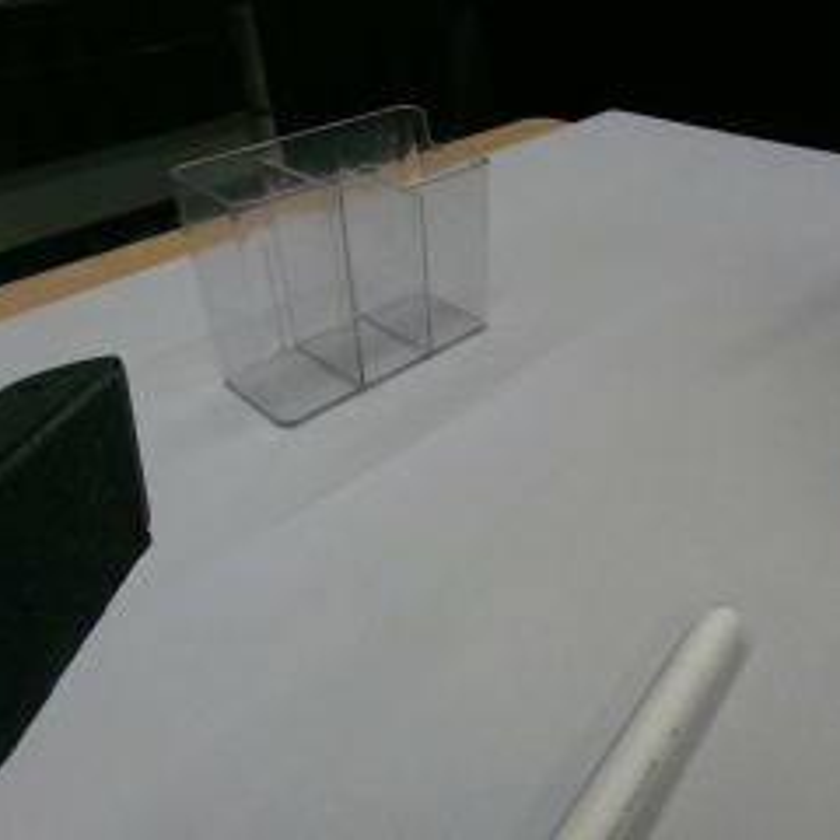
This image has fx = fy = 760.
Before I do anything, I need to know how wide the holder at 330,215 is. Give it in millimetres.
About 133 millimeters
